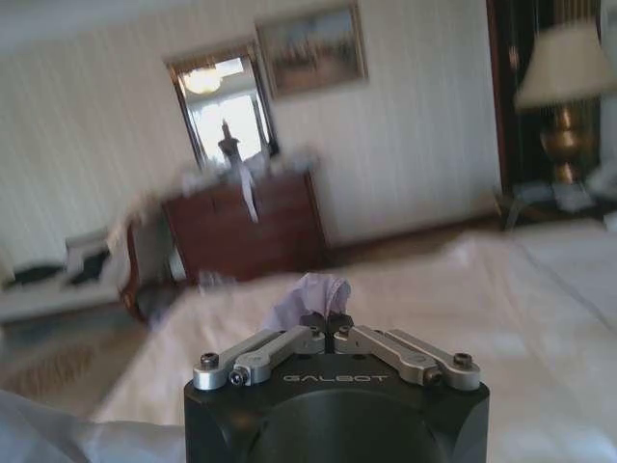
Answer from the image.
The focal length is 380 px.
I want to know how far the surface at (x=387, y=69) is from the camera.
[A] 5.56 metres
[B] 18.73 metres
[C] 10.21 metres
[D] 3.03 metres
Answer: D
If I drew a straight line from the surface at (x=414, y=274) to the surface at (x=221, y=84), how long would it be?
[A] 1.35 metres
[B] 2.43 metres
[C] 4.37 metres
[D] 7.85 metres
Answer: B
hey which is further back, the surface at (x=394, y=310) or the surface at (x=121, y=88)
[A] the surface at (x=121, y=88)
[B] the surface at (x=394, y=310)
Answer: A
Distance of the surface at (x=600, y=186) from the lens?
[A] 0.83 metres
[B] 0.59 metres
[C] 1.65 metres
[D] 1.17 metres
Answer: C
